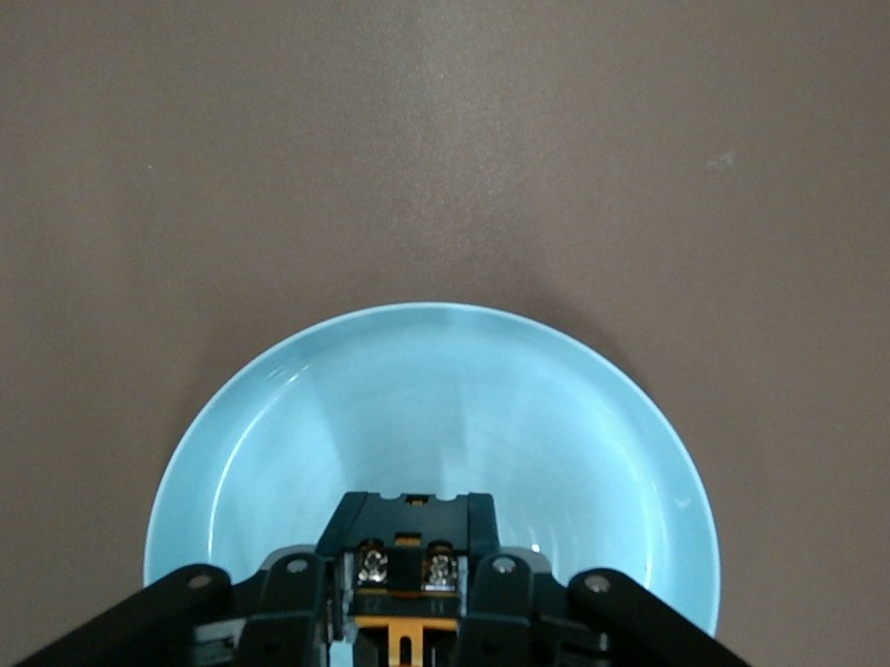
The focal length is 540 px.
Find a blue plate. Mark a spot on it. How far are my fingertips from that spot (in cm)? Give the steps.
Where the fingertips would meet: pixel (415, 543), depth ≈ 16.4 cm
Blue plate: pixel (442, 399), depth ≈ 18.4 cm
Forward = object depth - fingertip depth = 18.4 - 16.4 = 2.0 cm
Right of the fingertips ≈ 0.8 cm
Down from the fingertips ≈ -4.2 cm
Distance = sqrt(forward^2 + right^2 + down^2) = sqrt(2.0^2 + 0.8^2 + (-4.2)^2) = 4.7 cm
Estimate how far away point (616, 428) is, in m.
0.180
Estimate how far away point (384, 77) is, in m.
0.180
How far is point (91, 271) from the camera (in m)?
0.185
